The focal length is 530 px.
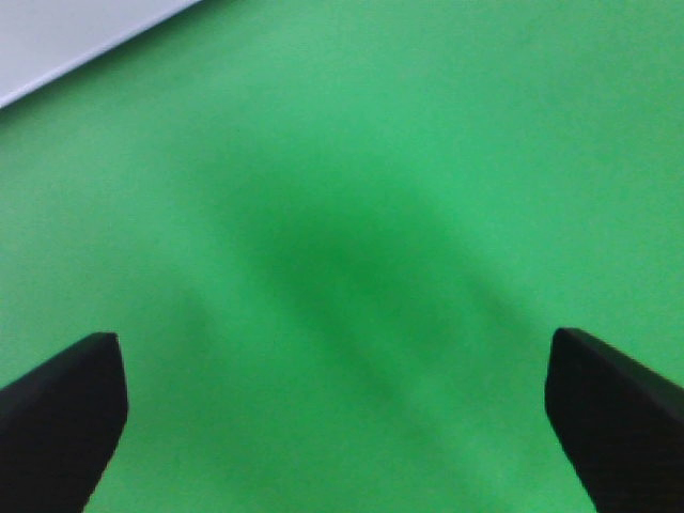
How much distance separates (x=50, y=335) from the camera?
18.8 centimetres

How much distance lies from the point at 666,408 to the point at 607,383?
1.4 centimetres

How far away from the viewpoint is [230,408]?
0.182 m

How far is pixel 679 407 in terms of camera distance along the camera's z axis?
85 millimetres

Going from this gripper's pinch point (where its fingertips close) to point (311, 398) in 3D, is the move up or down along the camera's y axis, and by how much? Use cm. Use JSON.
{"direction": "down", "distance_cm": 2.6}

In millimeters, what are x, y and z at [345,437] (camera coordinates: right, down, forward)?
(2, 70, 182)

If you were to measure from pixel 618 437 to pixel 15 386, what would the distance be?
0.107 m

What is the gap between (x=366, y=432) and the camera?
18.2 cm

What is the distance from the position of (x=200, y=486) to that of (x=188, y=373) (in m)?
0.037

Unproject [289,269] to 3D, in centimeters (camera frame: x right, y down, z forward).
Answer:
(-1.9, 1.4, 19.6)

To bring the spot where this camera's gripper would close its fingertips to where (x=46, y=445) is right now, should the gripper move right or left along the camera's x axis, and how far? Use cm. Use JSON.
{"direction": "left", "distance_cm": 5.0}

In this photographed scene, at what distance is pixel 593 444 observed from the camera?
0.104 meters

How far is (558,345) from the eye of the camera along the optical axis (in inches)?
4.60

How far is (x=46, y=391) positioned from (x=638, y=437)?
101 mm

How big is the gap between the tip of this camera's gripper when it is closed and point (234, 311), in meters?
0.079

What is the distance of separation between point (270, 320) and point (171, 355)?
37 millimetres

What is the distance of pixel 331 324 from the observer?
19.2 centimetres

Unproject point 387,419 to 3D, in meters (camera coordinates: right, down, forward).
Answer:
(0.016, 0.065, 0.183)

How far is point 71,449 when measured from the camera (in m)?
0.098

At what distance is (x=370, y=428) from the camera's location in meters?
0.183

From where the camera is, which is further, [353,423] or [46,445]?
[353,423]

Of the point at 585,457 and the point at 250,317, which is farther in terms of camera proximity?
the point at 250,317

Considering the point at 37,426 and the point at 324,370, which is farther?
the point at 324,370

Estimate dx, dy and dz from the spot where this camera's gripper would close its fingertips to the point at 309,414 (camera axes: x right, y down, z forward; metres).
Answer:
(-0.011, 0.031, 0.062)

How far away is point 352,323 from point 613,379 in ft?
0.348
